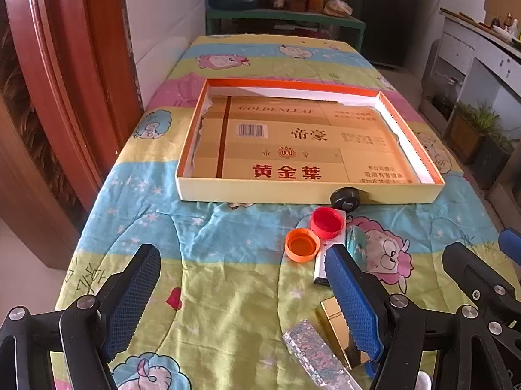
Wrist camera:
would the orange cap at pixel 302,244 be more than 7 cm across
No.
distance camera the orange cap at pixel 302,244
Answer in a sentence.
The image puts the orange cap at pixel 302,244 at a depth of 22.5 cm.
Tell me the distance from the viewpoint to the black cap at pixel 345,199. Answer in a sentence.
The estimated depth of the black cap at pixel 345,199 from the camera is 24.0 cm.
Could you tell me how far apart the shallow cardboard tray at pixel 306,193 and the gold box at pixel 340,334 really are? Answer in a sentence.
The direct distance between the shallow cardboard tray and the gold box works out to 13.6 cm.
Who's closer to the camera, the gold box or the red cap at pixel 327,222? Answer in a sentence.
In the depth comparison of the gold box and the red cap at pixel 327,222, the closer one is the gold box.
